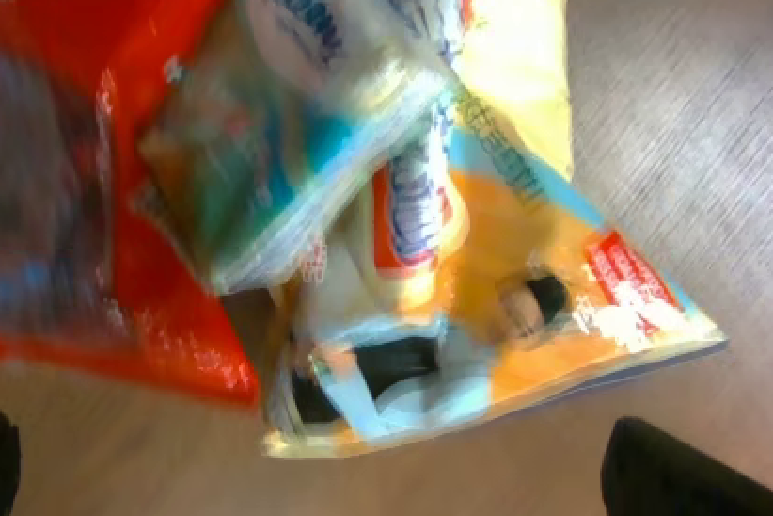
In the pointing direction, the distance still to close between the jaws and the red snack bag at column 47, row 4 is 5.2 cm.
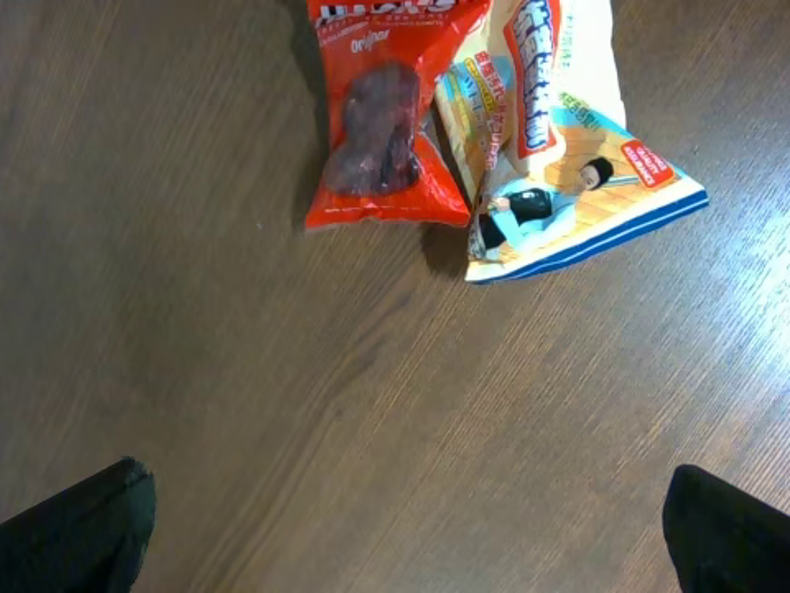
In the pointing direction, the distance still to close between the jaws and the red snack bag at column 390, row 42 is 24.8 cm.
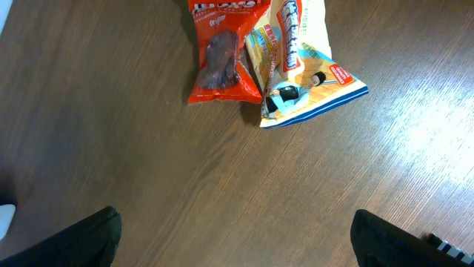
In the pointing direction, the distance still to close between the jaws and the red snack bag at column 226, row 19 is 25.0 cm.
